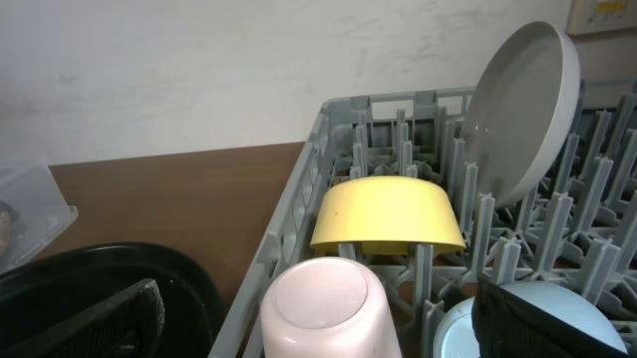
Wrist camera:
(1) Please tell me the depth of point (178, 35) as seen from the camera.
Solution: 555 millimeters
(2) Check if point (580, 43) is closer to camera than point (195, 295). Write 1 for yes and 0 for no.
Solution: 0
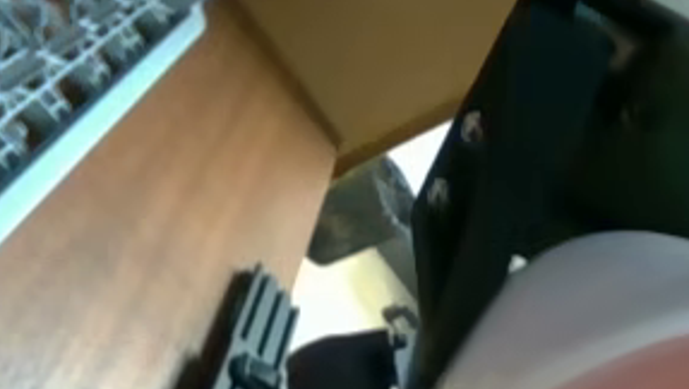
(3) Please tell me the depth of point (344, 354) as seen from the camera.
Solution: 457 millimeters
(4) Check if point (498, 90) is closer to camera than point (181, 186). Write 1 for yes and 0 for no.
Solution: 1
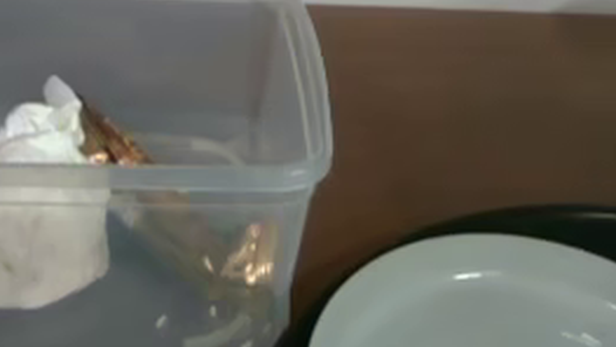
(5) Please tell me the depth of point (366, 97) as seen from the camera.
Solution: 513 millimeters
(6) Check if point (368, 19) is closer to camera than point (190, 10). Write 1 for yes and 0 for no.
Solution: 0
